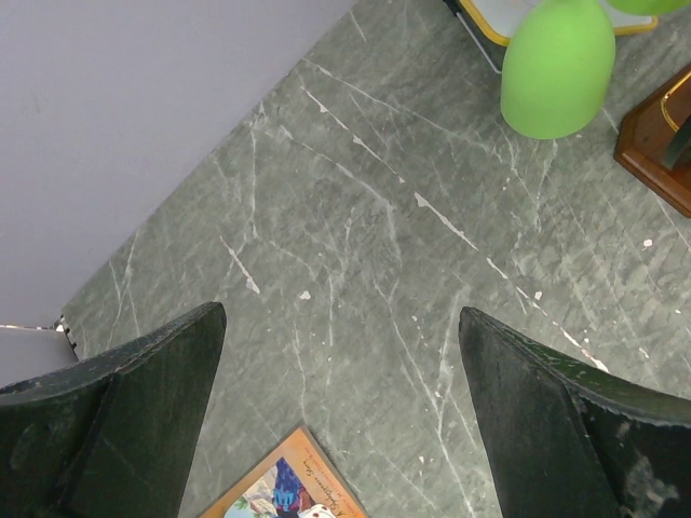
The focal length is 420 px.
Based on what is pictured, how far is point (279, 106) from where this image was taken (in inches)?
23.33

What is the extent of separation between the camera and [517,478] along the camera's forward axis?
0.323 ft

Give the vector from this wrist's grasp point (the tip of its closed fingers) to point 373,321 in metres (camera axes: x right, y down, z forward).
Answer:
(0.031, 0.048, 0.330)

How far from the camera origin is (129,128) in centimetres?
51.6

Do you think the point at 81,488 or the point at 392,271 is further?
the point at 392,271

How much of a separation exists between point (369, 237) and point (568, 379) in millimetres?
422

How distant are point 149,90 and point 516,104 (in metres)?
0.41

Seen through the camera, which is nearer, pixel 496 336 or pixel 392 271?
pixel 496 336

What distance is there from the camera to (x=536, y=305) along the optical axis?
16.77 inches

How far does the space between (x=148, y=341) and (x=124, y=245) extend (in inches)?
23.72

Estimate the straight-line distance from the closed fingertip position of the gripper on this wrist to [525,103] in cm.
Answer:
27.3

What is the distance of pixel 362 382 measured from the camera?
468mm

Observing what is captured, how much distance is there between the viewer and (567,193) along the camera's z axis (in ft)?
1.44

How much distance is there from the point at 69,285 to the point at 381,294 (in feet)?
1.57

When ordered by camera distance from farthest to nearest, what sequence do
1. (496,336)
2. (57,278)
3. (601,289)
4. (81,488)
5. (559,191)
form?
1. (57,278)
2. (559,191)
3. (601,289)
4. (496,336)
5. (81,488)

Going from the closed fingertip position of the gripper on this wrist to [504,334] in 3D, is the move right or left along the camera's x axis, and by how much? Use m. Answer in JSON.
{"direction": "right", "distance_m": 0.042}

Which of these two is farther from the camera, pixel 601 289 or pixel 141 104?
pixel 141 104

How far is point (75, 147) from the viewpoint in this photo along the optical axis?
491mm

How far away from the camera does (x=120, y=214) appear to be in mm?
597

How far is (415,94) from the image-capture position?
0.53 meters

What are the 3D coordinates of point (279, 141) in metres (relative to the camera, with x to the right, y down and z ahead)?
(-0.090, -0.165, 0.579)

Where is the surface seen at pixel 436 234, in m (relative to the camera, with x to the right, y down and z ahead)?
(0.104, -0.031, 0.477)

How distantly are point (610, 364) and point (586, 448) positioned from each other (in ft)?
1.28

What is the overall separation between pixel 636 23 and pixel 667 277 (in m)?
0.25

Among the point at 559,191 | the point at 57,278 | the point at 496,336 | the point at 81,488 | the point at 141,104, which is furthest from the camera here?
the point at 57,278

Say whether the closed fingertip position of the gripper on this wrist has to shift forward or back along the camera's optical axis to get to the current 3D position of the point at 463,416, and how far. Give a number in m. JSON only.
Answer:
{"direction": "forward", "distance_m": 0.277}

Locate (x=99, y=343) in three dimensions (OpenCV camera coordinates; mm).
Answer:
(-356, 119, 610)
